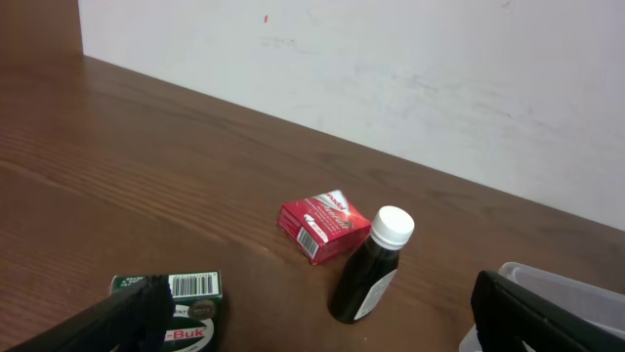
<question>Report fingertip-to-white cap range. (Unit: centimeters) Digits only.</question>
<answer>16.0</answer>
<question>teleop check: sideways distance from claw to the red box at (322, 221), in centimeters? Digits only. Positive means right.</question>
<answer>0.9</answer>
<question>how much do we shift the wrist sideways to center the fingers on the bottle
(Unit: centimeters) Digits only. Count right as positive.</question>
<answer>4.5</answer>
<question>In the direction the gripper is pointing, how far off is the bottle, in centimeters? Digits only.</question>
<answer>12.6</answer>
